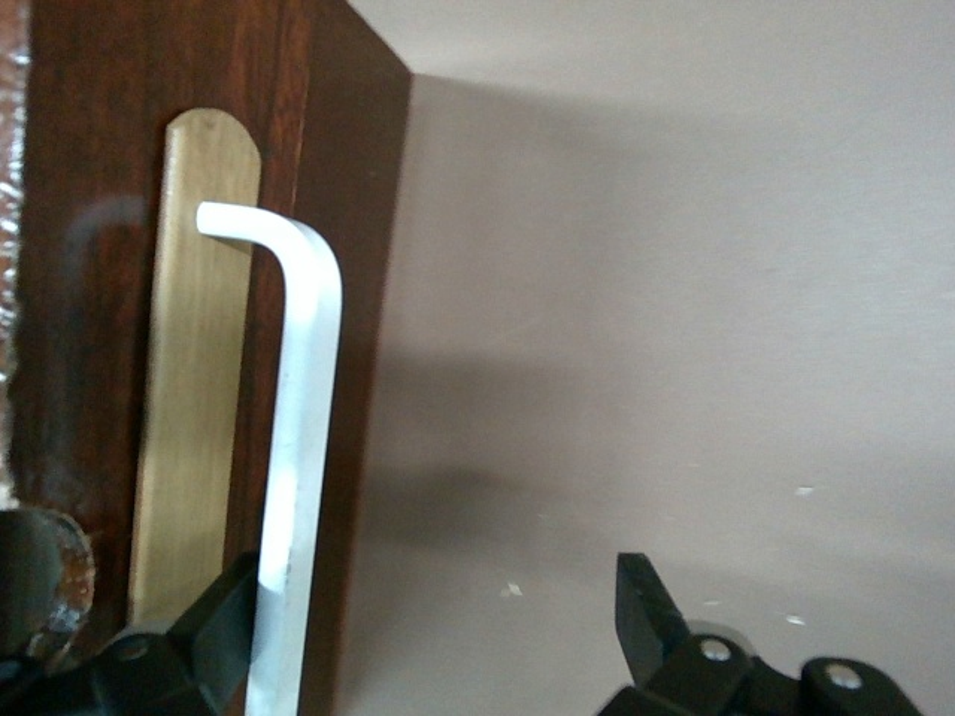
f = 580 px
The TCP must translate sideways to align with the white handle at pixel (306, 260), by 1.1in to the left.
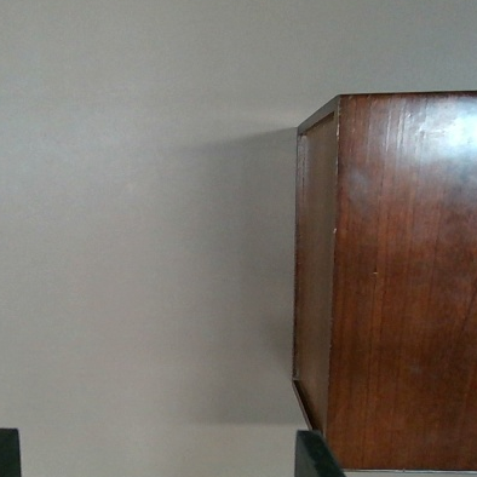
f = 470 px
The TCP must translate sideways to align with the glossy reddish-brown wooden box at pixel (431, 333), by 8.9in to the right.
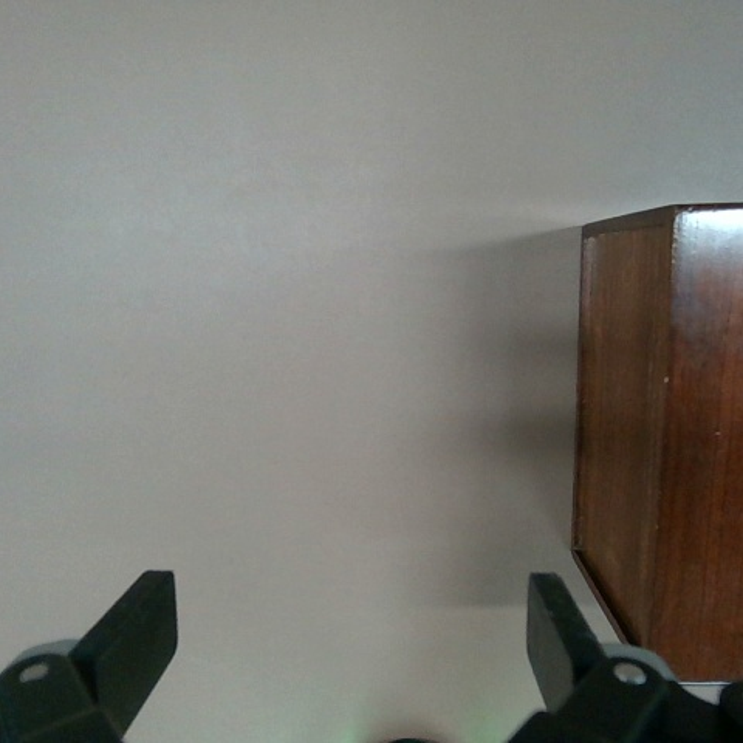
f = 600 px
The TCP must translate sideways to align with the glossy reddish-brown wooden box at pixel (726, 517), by 9.6in to the right.
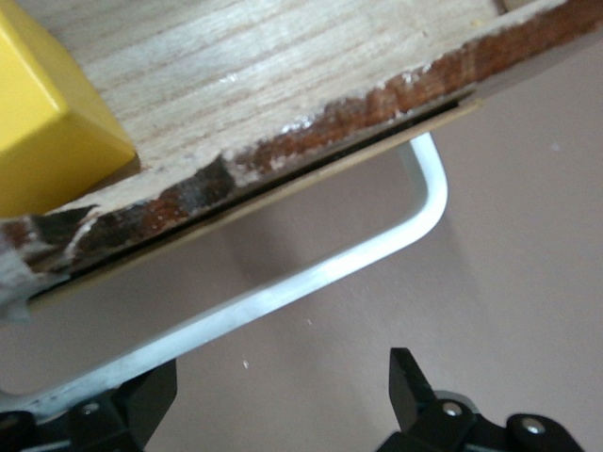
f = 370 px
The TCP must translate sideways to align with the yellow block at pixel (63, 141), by 3.0in to the left.
